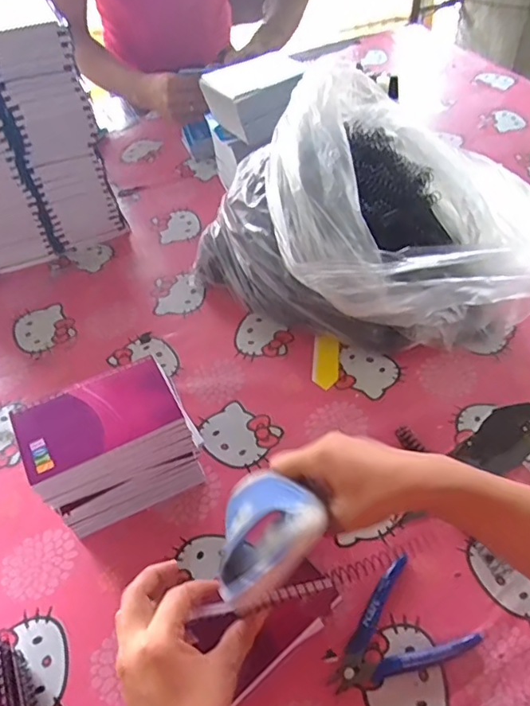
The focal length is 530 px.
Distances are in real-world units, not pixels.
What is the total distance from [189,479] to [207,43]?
1.116 meters

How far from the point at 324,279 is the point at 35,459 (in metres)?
0.313

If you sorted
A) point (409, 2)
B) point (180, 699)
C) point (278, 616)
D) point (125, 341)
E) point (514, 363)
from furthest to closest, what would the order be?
1. point (409, 2)
2. point (125, 341)
3. point (514, 363)
4. point (278, 616)
5. point (180, 699)

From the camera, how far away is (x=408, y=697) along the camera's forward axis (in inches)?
15.55

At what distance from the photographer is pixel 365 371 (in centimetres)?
61.0

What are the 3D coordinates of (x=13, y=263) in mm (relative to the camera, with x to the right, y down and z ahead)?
(-363, -128, 773)

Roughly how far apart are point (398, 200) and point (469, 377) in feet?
0.727

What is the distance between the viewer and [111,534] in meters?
0.499

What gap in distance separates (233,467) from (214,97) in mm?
521

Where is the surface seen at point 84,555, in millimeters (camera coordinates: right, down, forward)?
(-168, 190, 488)

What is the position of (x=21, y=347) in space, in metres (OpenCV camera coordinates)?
(-0.309, -0.006, 0.675)

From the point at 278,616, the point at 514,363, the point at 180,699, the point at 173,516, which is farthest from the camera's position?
the point at 514,363

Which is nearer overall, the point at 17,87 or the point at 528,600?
the point at 528,600

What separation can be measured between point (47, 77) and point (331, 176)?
364mm

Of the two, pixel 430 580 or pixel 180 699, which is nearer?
pixel 180 699

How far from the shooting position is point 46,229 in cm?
76.3

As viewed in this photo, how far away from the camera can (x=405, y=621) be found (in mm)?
429

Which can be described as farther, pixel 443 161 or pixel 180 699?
pixel 443 161

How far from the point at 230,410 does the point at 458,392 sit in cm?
25.7

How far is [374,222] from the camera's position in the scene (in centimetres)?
59.5

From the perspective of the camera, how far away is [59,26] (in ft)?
2.029

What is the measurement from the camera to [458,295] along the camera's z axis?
1.822ft

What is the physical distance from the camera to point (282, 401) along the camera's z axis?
23.27 inches
